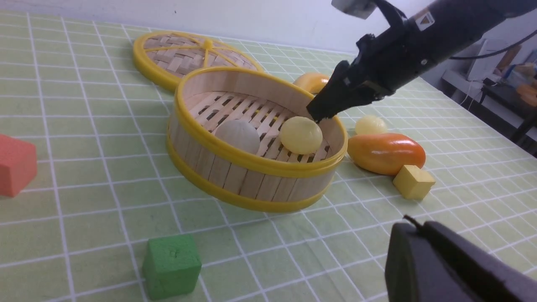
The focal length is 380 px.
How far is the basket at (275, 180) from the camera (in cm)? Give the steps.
Actual size ≈ 19.0 cm
Opposite edges: (174, 107), (333, 174)
Apparent size = √((333 − 174)² + (174 − 107)²) = 173 px
Depth = focal length × actual size / apparent size = 380 × 19.0 / 173 = 41.7 cm
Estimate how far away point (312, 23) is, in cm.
96.7
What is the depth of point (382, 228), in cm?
45.3
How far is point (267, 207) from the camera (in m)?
0.41
